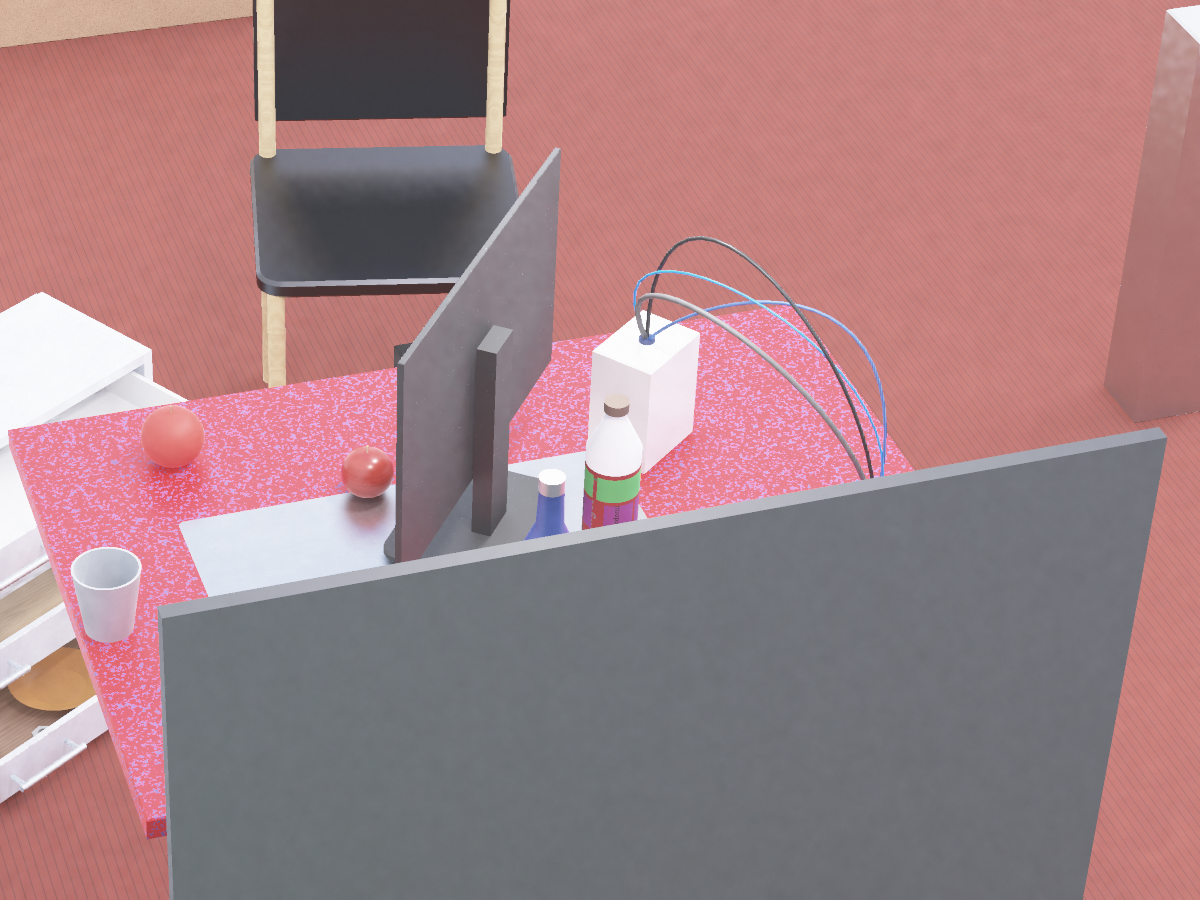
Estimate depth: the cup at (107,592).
12.3 feet.
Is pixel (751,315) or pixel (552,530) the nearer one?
Pixel (552,530).
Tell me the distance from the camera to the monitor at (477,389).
12.6 feet.
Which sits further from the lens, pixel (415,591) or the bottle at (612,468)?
The bottle at (612,468).
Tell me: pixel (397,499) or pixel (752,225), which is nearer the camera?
Pixel (397,499).
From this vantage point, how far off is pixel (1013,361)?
19.3 feet.
